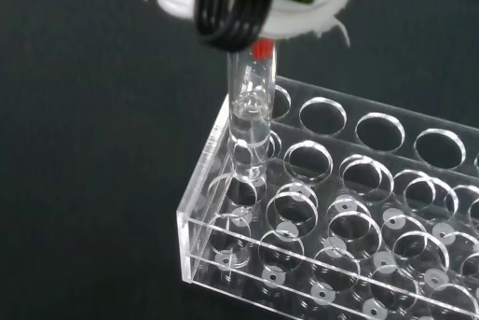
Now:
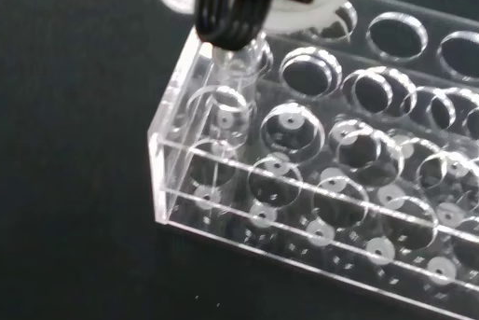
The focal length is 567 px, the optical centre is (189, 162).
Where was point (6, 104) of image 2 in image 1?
[57, 184]
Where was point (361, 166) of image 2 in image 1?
[355, 238]
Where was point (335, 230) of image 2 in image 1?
[335, 292]
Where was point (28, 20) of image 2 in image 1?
[75, 115]
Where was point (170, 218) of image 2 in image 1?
[194, 278]
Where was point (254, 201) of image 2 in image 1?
[265, 267]
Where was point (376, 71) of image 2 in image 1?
[365, 158]
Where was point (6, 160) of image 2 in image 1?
[57, 231]
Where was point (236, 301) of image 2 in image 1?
out of view
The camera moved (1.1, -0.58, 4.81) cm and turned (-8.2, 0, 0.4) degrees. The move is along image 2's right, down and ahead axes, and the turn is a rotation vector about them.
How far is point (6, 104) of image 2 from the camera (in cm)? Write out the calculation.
In image 1: (57, 184)
Lens distortion: small
Corrected for the turn = (57, 184) rotated by (8.2, 0, -0.4) degrees = (56, 104)
Shift in x = 56 - 6 = 50 px
Pixels from centre = 56 - 189 = -133 px
Depth = (focal length × move right - pixels from centre × move ahead) / shift = (567 × 1.1 - (-133) × 4.81) / 50 = (623.7 - (-639.73)) / 50 = 1263.43 / 50 = 25.3 cm
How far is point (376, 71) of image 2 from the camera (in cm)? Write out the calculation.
In image 1: (365, 158)
Lens distortion: small
Corrected for the turn = (365, 158) rotated by (8.2, 0, -0.4) degrees = (367, 75)
Shift in x = 367 - 376 = -9 px, too small to triangulate
Depth ≈ 26.9 cm
